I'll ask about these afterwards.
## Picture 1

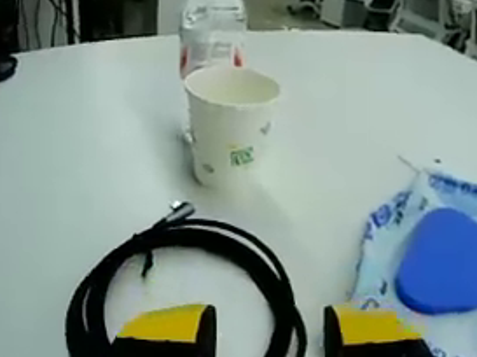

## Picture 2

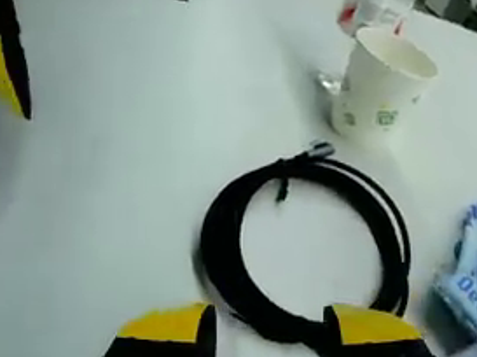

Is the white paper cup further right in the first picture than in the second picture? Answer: No
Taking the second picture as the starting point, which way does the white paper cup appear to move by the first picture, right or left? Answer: Left
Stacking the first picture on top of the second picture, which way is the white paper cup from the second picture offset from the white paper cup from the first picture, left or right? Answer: Right
